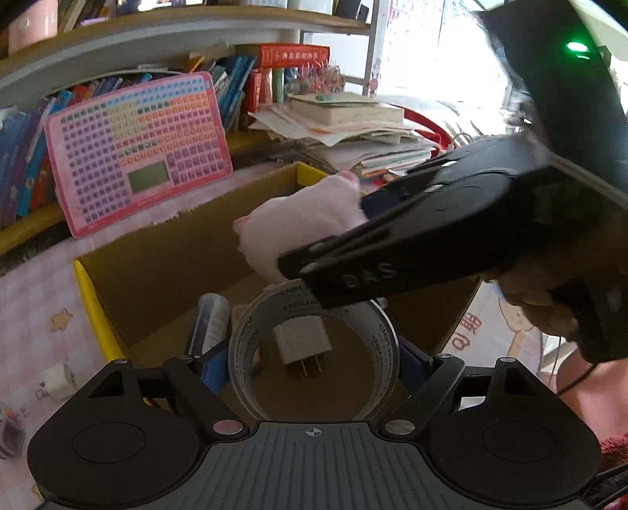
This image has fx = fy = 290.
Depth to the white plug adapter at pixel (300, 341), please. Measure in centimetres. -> roughly 23.8 centimetres
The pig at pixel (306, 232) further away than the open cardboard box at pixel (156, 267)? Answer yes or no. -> no
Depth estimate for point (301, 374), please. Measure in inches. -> roughly 9.9 inches
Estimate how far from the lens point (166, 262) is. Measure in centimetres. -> roughly 23.4 centimetres
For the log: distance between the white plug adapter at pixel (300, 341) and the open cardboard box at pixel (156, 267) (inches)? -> roughly 5.5 inches
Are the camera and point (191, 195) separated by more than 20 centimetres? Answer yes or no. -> yes
